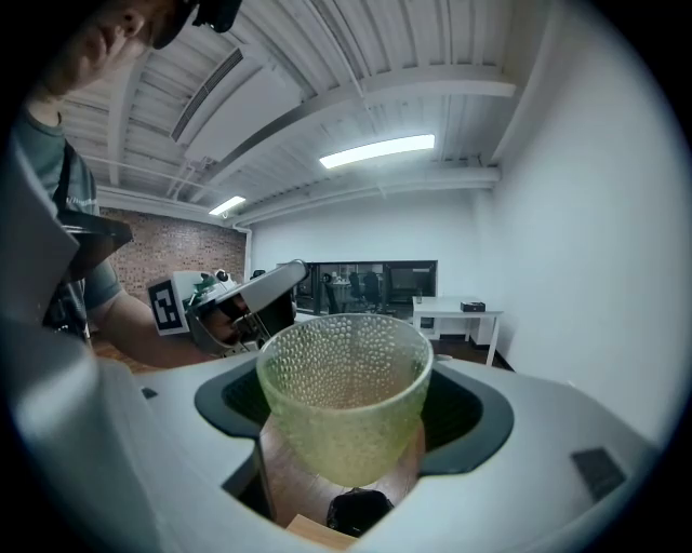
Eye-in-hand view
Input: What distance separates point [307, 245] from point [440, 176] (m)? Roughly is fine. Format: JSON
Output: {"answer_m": 2.2}
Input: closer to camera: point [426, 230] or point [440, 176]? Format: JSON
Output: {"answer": "point [440, 176]"}
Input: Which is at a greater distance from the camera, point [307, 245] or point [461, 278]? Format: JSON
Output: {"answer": "point [307, 245]"}
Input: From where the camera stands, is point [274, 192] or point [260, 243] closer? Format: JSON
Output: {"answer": "point [274, 192]"}
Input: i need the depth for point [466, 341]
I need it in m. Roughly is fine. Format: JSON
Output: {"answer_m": 1.8}
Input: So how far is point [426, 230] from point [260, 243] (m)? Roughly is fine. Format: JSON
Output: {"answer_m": 3.2}
